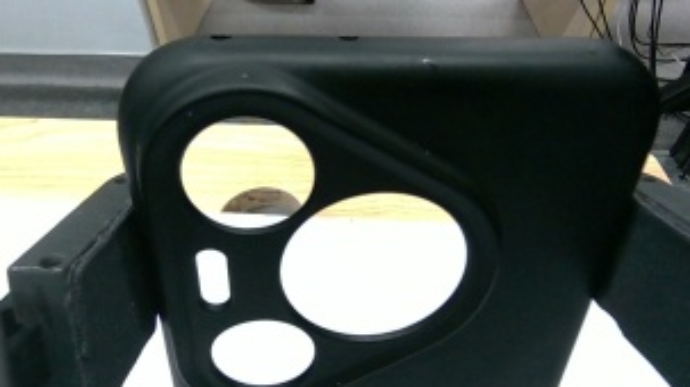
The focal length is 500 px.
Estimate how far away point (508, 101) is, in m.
0.071
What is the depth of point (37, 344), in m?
0.065
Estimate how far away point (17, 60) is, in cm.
148.9
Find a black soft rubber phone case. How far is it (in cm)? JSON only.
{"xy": [497, 128], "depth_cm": 7.3}
